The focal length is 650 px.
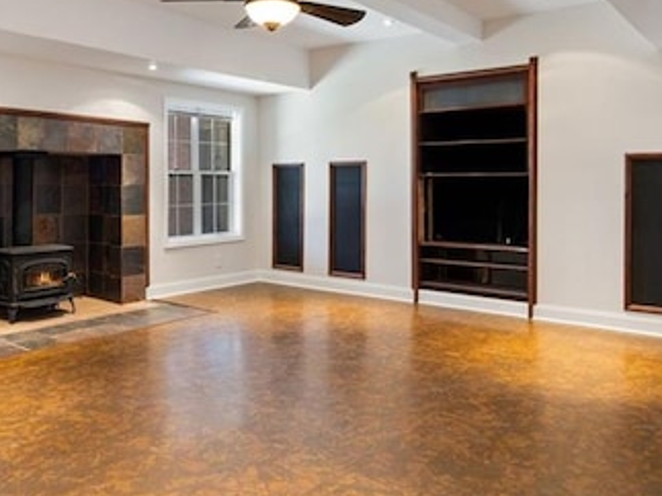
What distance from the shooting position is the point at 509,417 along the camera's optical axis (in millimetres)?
4266

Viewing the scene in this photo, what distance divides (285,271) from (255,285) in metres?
0.53

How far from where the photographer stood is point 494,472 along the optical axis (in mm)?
3450

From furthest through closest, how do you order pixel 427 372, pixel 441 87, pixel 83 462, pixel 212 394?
pixel 441 87
pixel 427 372
pixel 212 394
pixel 83 462

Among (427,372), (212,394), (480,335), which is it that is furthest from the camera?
(480,335)

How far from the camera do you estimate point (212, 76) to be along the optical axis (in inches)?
296

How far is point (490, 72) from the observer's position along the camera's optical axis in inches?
294

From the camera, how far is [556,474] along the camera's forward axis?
3.47 m

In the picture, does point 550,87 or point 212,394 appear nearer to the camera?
point 212,394

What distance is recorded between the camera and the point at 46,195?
7250mm

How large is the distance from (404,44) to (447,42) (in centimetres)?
63

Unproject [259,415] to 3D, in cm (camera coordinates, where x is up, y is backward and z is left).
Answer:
(-102, -405, 46)

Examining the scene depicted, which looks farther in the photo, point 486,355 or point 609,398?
point 486,355

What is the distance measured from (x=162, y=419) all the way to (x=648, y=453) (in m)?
2.63

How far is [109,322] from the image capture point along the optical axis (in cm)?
636

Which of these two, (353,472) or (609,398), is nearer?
(353,472)

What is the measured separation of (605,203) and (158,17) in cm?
481

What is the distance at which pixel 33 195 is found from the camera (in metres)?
6.82

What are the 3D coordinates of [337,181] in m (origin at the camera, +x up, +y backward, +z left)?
(0.89, -8.75, -0.04)

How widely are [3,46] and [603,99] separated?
577 cm

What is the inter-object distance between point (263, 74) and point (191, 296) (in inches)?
114

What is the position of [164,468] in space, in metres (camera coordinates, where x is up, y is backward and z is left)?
(-1.09, -3.23, 0.84)

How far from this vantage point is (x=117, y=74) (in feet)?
23.1
